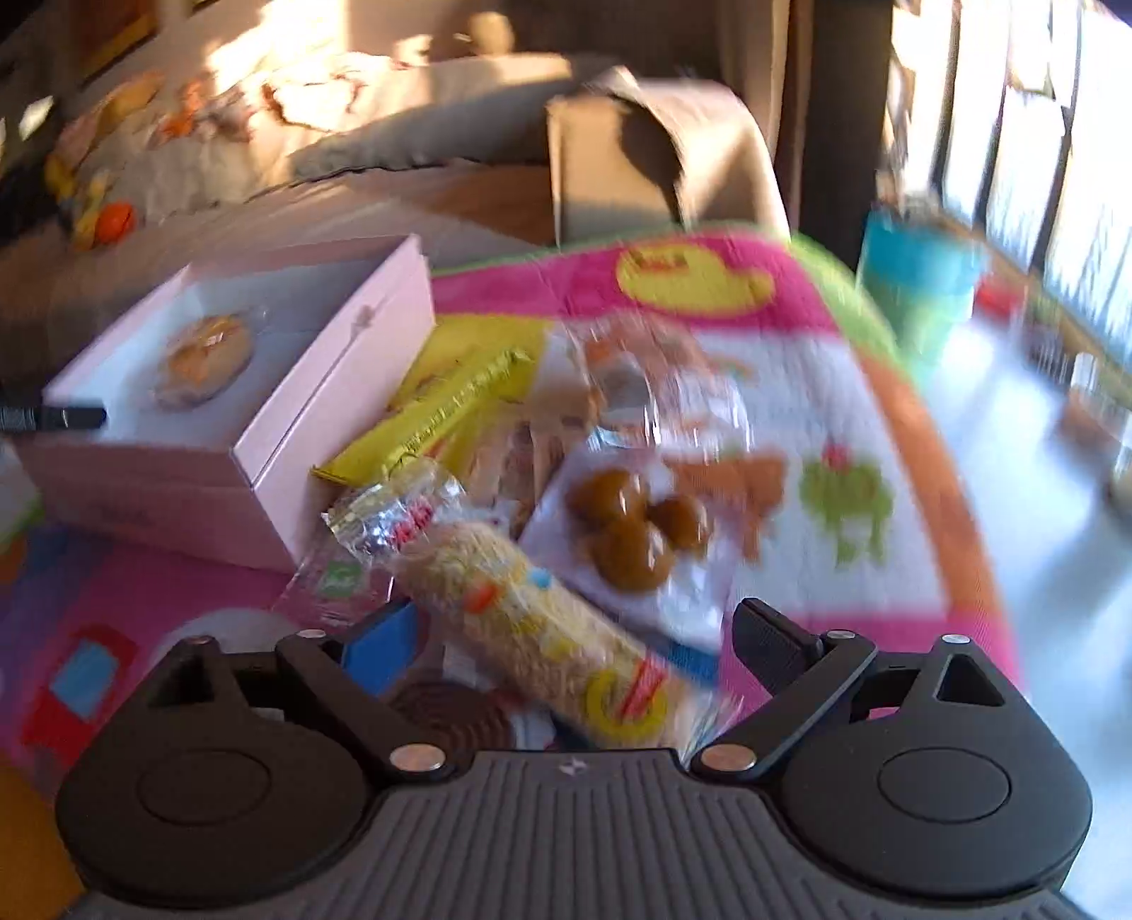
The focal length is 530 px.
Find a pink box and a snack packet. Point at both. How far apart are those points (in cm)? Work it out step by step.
Pink box: pixel (214, 480), depth ≈ 15.7 cm
Snack packet: pixel (504, 605), depth ≈ 14.4 cm
Offset in the image plane ≈ 11.5 cm
Depth offset = 15.7 - 14.4 = 1.3 cm
Straight-line distance = sqrt(offset in the image plane^2 + depth offset^2) = sqrt(11.5^2 + 1.3^2) = 11.6 cm
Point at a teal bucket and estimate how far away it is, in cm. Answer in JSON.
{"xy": [921, 276], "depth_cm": 95.9}
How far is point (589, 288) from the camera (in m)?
0.365
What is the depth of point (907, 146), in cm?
248.2
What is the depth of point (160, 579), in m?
0.184
